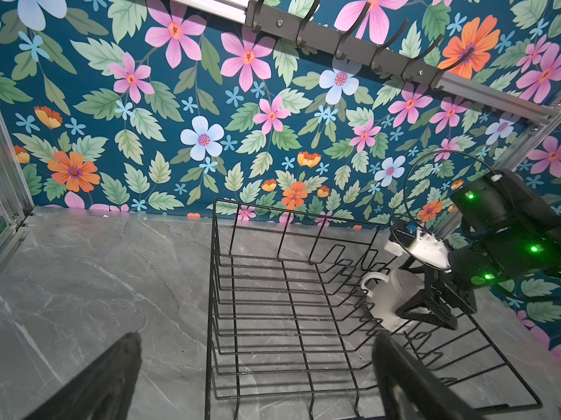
Which of the spot at pixel (x=222, y=308) or the spot at pixel (x=307, y=98) is the shorter distance from the camera?

The spot at pixel (x=222, y=308) is nearer.

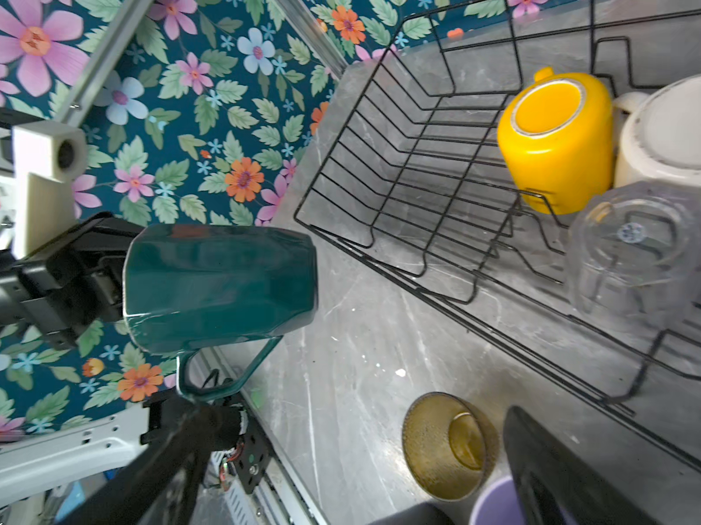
Which of the spot at pixel (x=127, y=246) or the spot at pixel (x=288, y=145) is the shorter distance from the camera?

The spot at pixel (x=127, y=246) is nearer.

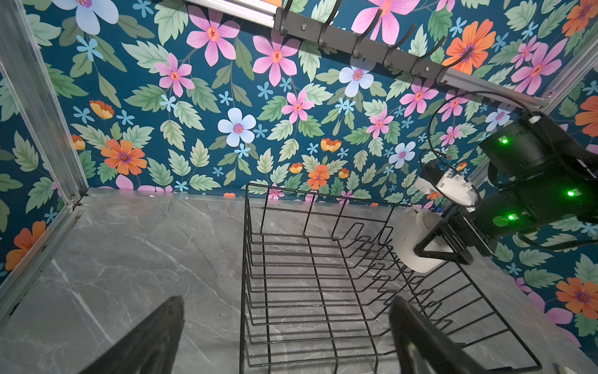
Which of the spot at pixel (x=323, y=188) or the spot at pixel (x=212, y=159) is the shorter distance from the camera?

The spot at pixel (x=212, y=159) is nearer.

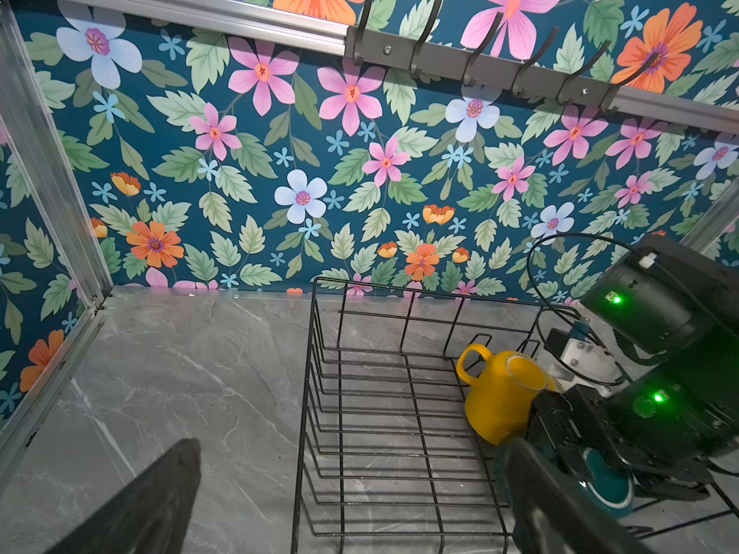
Which of the spot at pixel (x=234, y=67) or the spot at pixel (x=590, y=147) is the shorter distance from the camera?

The spot at pixel (x=234, y=67) is nearer.

